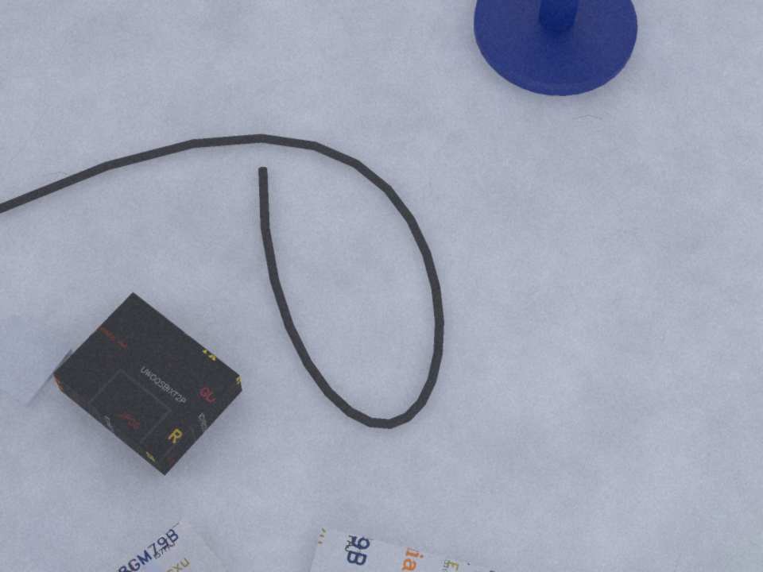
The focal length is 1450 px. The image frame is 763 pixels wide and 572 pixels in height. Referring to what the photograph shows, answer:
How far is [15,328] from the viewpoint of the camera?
97.1 cm

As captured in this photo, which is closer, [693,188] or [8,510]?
[8,510]

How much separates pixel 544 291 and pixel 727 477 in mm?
174

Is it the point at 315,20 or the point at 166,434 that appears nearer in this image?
the point at 166,434

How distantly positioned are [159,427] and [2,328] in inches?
5.48

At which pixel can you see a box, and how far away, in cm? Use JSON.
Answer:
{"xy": [148, 383], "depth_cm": 93.1}

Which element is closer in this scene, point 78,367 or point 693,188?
point 78,367

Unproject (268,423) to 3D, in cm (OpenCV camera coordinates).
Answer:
(-7.4, 9.1, 95.2)

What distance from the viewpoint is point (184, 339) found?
0.94 m

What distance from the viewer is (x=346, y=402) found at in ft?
3.13

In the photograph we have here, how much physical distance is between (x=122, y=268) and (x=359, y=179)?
17.8 centimetres

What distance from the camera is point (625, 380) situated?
970 mm

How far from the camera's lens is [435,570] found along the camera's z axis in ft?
2.95

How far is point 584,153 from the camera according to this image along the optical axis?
1.04 m

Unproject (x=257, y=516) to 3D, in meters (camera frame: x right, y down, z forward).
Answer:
(-0.079, 0.147, 0.925)

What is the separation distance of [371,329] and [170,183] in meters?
0.18

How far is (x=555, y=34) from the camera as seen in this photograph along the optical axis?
1072 mm

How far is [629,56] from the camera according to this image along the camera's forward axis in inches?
42.10
